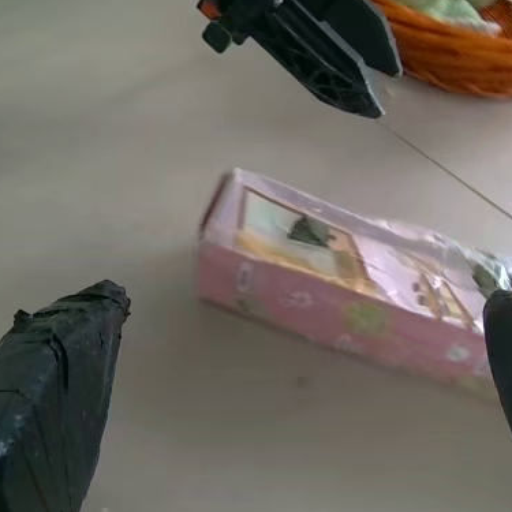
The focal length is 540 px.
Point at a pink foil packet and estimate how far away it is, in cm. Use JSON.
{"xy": [392, 294], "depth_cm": 23.5}
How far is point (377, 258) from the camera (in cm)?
24.7
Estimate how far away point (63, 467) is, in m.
0.07
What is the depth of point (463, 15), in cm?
44.2
